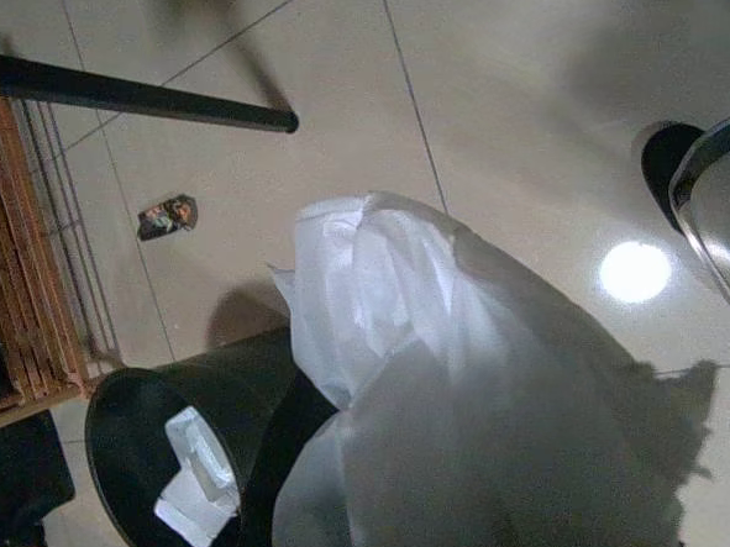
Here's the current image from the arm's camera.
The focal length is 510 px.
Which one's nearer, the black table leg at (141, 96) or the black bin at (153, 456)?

the black table leg

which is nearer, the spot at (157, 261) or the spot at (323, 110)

the spot at (323, 110)

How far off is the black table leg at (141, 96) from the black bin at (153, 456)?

51.2 centimeters

